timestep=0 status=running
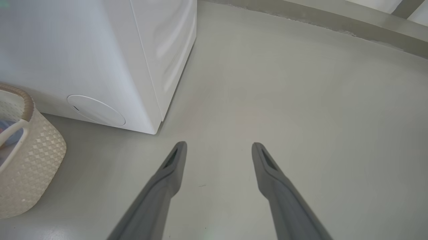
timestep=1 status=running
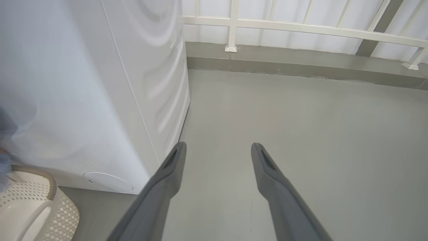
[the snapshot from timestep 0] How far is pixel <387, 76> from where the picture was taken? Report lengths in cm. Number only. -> 59.6
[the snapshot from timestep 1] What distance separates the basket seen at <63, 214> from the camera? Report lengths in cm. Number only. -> 31.6
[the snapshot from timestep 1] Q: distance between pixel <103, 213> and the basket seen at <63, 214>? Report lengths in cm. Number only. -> 9.1
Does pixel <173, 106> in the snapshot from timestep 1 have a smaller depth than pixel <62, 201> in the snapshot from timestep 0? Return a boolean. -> false
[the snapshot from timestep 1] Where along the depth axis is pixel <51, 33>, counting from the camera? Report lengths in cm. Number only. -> 14.5
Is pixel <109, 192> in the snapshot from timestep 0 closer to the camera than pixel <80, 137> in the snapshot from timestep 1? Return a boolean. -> false
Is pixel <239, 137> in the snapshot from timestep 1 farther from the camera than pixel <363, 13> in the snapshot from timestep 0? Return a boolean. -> false
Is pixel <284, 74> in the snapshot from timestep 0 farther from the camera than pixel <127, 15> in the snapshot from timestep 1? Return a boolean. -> true
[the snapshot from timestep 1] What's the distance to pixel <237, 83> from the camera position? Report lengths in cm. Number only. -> 82.0
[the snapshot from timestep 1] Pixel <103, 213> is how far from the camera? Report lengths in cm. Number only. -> 39.1
